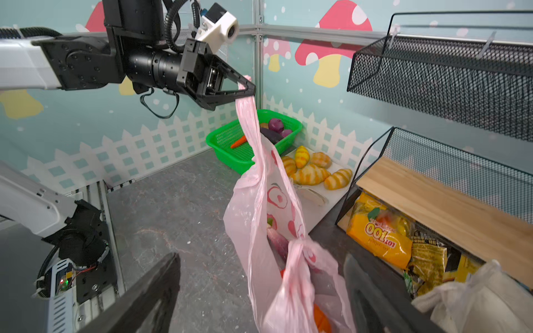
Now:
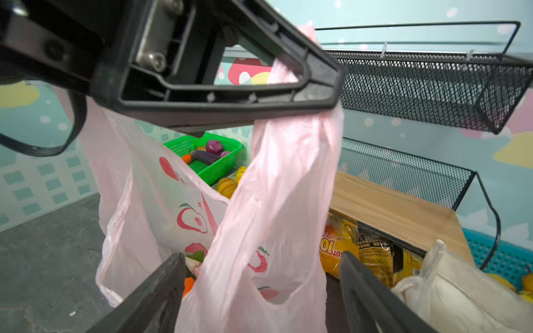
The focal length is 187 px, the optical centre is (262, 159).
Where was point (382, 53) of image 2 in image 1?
[487, 44]
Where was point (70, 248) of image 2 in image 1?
[179, 199]
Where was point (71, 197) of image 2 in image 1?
[170, 159]
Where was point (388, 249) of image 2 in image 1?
[445, 249]
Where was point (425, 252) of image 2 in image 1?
[483, 262]
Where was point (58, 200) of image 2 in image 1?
[163, 161]
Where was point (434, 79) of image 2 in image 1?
out of view
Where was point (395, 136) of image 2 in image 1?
[482, 136]
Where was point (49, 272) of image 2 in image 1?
[170, 213]
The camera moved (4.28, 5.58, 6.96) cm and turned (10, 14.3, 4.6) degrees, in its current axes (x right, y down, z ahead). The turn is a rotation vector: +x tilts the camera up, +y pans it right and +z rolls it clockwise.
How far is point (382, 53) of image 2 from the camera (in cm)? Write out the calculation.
In image 1: (487, 44)
Lens distortion: small, but non-square pixels can throw off triangulation
Depth by eye ~ 40.0 cm
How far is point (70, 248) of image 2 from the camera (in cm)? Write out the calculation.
In image 1: (179, 199)
Lens distortion: small
Corrected for the turn = (179, 199) rotated by (-10, -14.3, -4.6) degrees = (112, 256)
Shift in x = 112 - 70 = 42 px
Pixels from centre = 112 - 262 = -150 px
Depth = (focal length * move right - pixels from centre * move ahead) / shift = (187 * 4.28 - (-150) * 6.96) / 42 = (800.36 - (-1044)) / 42 = 1844.36 / 42 = 43.9 cm
